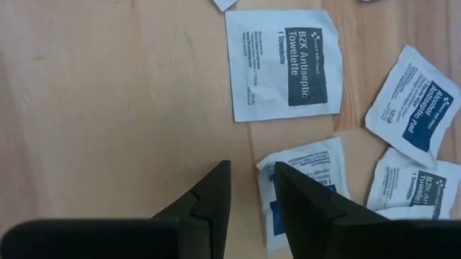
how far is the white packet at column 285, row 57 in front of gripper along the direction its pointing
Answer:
I'd say 20 mm.
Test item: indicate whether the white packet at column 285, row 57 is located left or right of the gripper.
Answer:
Confirmed: right.
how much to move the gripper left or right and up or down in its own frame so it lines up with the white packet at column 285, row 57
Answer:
It's 15 mm right and 49 mm up.
